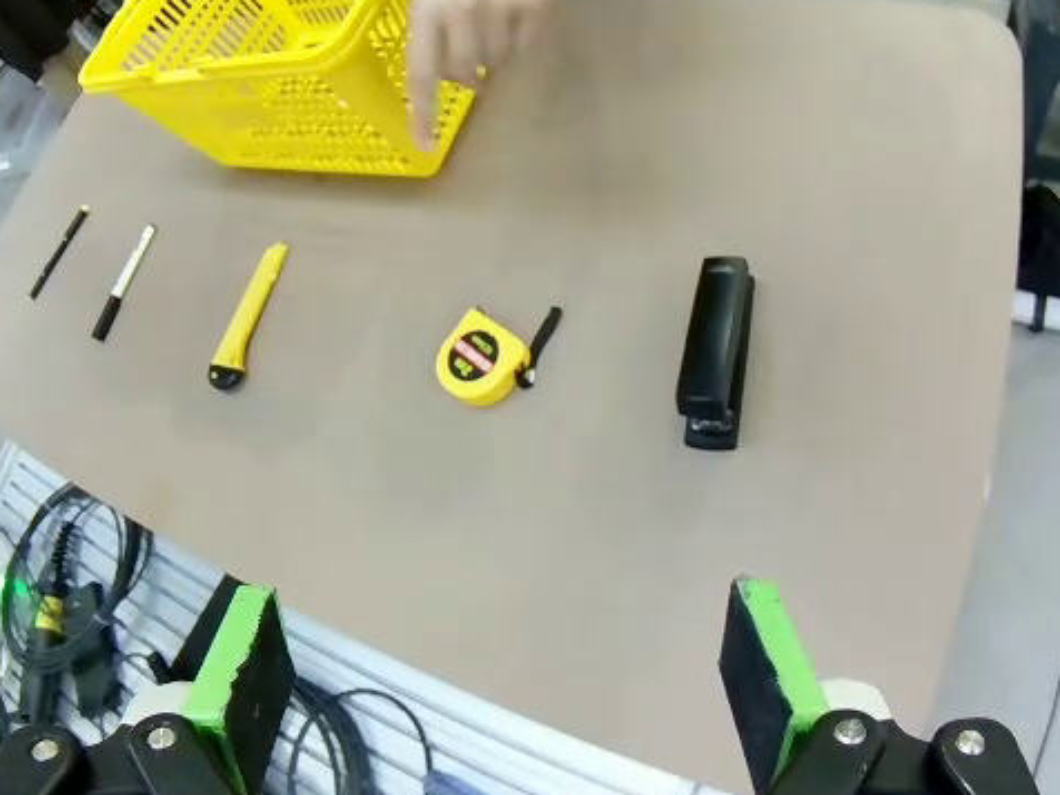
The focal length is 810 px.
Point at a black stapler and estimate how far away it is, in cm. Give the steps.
Pixel: (720, 328)
Endpoints: (703, 449), (725, 256)
Size in pixels = sqrt((725 - 703)^2 + (449 - 256)^2) = 194 px
Real size ≈ 10.2 cm
Distance from the camera = focal length * real size / size in pixels = 810 * 10.2 / 194 = 42.6 cm
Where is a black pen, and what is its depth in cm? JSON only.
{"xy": [81, 212], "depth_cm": 88.6}
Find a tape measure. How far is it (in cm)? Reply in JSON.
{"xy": [482, 361], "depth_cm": 48.5}
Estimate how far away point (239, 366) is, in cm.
61.1
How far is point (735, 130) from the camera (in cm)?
50.3
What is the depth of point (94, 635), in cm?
67.1
